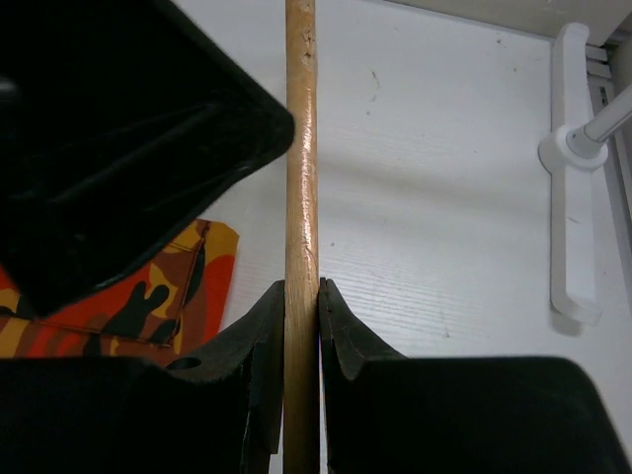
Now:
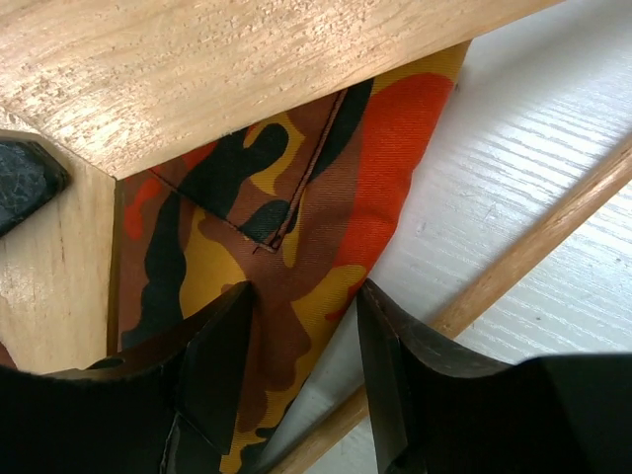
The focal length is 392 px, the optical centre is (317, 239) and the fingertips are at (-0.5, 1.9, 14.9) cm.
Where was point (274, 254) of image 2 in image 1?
[170, 347]
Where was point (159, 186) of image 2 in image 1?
[79, 336]
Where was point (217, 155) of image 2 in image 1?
[129, 306]
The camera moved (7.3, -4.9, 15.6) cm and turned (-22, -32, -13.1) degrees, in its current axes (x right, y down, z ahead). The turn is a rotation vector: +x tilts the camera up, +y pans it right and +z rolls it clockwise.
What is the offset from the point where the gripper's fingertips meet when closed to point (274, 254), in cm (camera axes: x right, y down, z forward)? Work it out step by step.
Same point in image 1: (170, 347)
Lens distortion: small
Corrected for the turn = (170, 347) rotated by (22, 32, 13.1) degrees = (396, 181)
Parallax in x = 396 - 274 = 122 px
Pixels from centre = 396 - 317 = 79 px
Depth = (focal length * move right - pixels from centre * move ahead) / parallax = (392 * 7.3 - 79 * 15.6) / 122 = (2861.6 - 1232.4) / 122 = 1629.2 / 122 = 13.4 cm
Right of the camera = (x - centre x) * depth / focal length = (274 - 317) * 13.4 / 392 = -1.5 cm
Down from the camera = (y - centre y) * depth / focal length = (254 - 239) * 13.4 / 392 = 0.5 cm
From the fingertips = (right, down, depth) - fingertips = (-1.5, 0.5, 13.4) - (-0.5, 1.9, 14.9) = (-1.0, -1.4, -1.5) cm
Is that point where the fingertips would close? no
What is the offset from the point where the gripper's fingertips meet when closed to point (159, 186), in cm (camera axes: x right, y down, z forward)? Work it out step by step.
Same point in image 1: (79, 336)
Lens distortion: small
Corrected for the turn = (79, 336) rotated by (22, 32, 13.1) degrees = (326, 153)
Parallax in x = 326 - 159 = 167 px
Pixels from centre = 326 - 317 = 9 px
Depth = (focal length * move right - pixels from centre * move ahead) / parallax = (392 * 7.3 - 9 * 15.6) / 167 = (2861.6 - 140.4) / 167 = 2721.2 / 167 = 16.3 cm
Right of the camera = (x - centre x) * depth / focal length = (159 - 317) * 16.3 / 392 = -6.6 cm
Down from the camera = (y - centre y) * depth / focal length = (186 - 239) * 16.3 / 392 = -2.2 cm
From the fingertips = (right, down, depth) - fingertips = (-6.6, -2.2, 16.3) - (-0.5, 1.9, 14.9) = (-6.1, -4.1, 1.4) cm
Is that point where the fingertips would close? no
